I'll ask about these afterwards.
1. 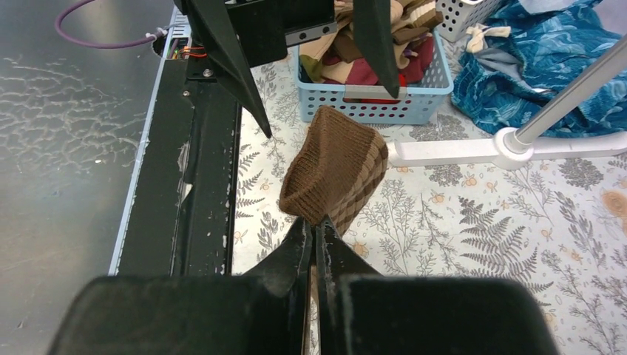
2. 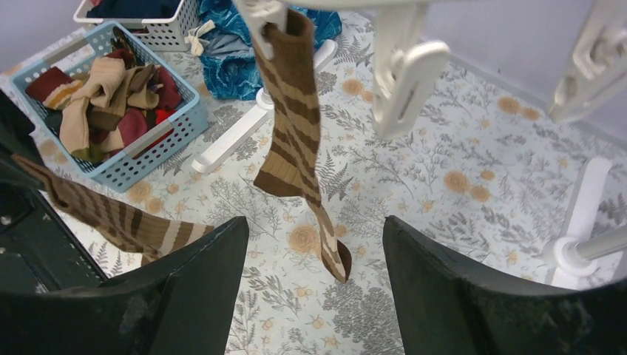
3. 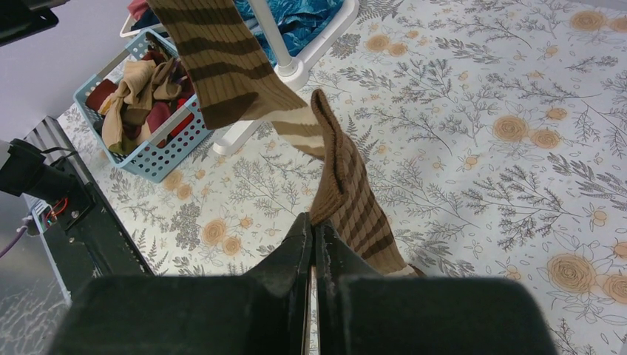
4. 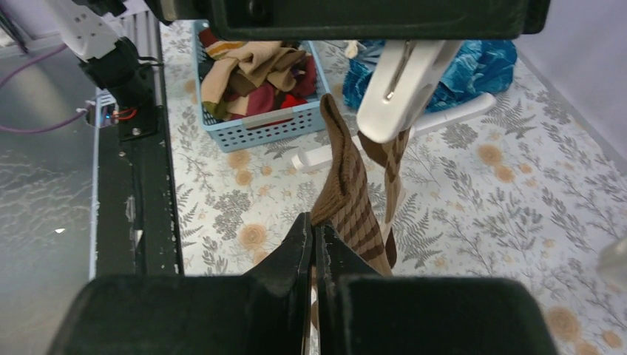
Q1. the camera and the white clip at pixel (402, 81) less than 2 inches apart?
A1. no

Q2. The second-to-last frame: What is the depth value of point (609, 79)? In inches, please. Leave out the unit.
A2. 15.3

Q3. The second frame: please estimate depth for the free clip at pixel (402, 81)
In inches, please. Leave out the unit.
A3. 4.1

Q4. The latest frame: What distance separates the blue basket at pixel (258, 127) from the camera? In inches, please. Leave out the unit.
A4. 20.5

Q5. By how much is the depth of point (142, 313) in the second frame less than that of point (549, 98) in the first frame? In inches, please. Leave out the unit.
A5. 15.9

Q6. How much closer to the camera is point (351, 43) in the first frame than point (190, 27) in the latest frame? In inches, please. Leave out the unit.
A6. 11.6

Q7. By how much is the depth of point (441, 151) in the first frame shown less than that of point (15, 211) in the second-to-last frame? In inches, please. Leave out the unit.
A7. 8.8

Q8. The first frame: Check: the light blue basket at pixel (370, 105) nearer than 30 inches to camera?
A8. yes

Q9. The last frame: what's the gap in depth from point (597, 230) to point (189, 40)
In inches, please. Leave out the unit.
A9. 10.2

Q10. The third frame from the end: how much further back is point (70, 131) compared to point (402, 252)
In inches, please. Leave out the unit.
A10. 14.3

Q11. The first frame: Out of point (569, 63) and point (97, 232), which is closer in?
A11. point (97, 232)

